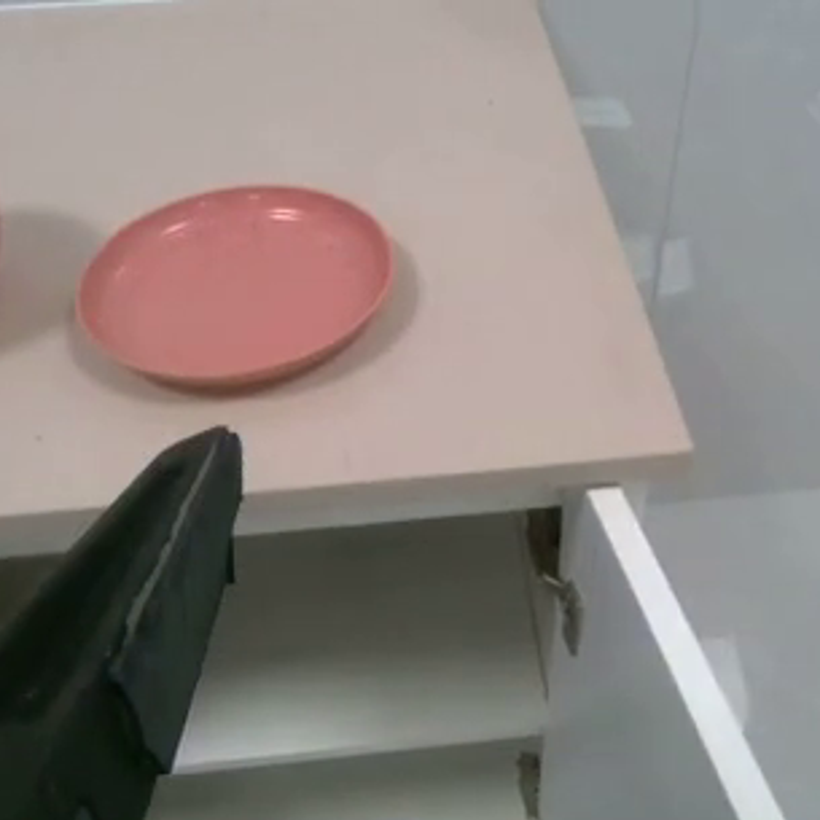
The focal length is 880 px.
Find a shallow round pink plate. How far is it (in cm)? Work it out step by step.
Location: (232, 286)
Edges: (82, 286), (388, 286)
Apparent span = 388 - 82 = 306 px
Real span ≈ 16.6 cm
Distance from the camera = focal length × real span / apparent span = 880 × 16.6 / 306 = 47.7 cm
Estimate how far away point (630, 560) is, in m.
0.403
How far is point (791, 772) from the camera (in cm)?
110.0
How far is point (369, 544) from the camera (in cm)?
82.4
